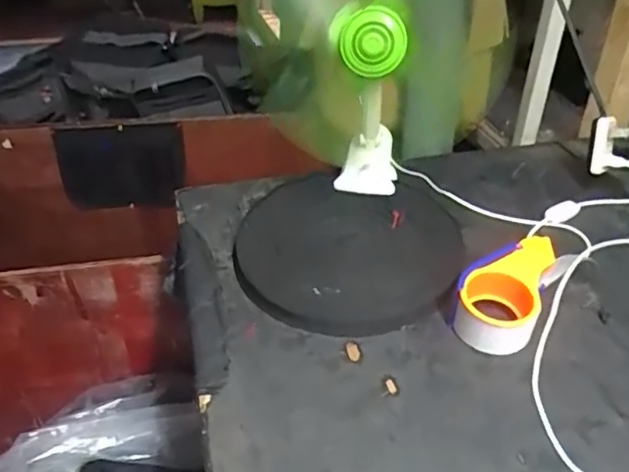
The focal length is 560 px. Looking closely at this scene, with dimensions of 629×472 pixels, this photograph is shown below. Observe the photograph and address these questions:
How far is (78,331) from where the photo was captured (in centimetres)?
101.3

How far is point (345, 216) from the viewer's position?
0.731 metres

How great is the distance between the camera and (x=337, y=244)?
69.2 centimetres

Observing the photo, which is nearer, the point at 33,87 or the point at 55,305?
the point at 55,305

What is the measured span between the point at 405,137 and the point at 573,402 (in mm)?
866

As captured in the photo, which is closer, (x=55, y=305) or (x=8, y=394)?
(x=55, y=305)

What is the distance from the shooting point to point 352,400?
532mm

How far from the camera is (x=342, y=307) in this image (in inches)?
24.42

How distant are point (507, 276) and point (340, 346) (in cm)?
19.8

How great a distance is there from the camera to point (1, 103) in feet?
5.345

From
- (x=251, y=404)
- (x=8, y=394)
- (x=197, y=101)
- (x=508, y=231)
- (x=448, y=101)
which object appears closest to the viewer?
(x=251, y=404)

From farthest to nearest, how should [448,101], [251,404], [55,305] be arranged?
1. [448,101]
2. [55,305]
3. [251,404]

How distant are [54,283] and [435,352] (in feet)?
2.206

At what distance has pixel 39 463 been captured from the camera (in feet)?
2.604

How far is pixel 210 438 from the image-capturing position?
1.646 ft

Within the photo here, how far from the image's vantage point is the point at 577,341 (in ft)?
1.965

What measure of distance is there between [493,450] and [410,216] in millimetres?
319

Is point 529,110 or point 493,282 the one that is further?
point 529,110

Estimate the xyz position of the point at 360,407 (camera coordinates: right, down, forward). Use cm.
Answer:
(4.3, 16.2, 52.4)

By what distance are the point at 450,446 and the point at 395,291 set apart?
195 mm

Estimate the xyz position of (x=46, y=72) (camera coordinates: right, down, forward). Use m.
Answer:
(-0.718, -0.439, 1.497)

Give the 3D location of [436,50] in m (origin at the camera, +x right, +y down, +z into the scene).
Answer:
(0.249, -0.379, 1.136)

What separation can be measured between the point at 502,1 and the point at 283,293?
0.950 metres
